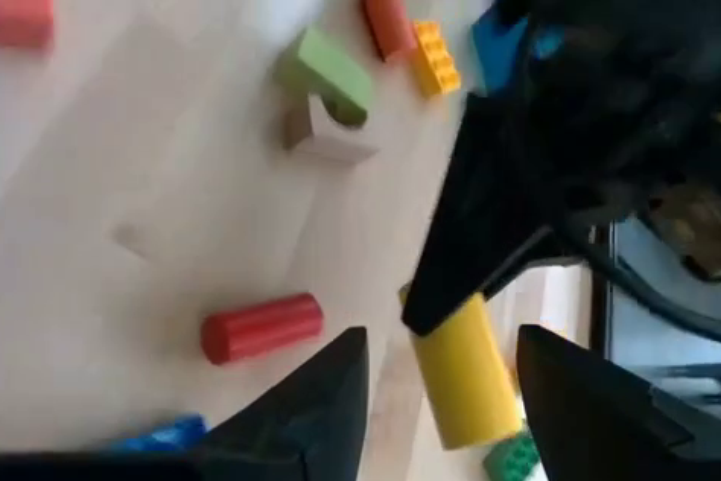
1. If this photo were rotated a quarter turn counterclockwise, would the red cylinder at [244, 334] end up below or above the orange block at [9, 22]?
above
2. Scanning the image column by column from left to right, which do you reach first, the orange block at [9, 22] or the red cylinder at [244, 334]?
the orange block
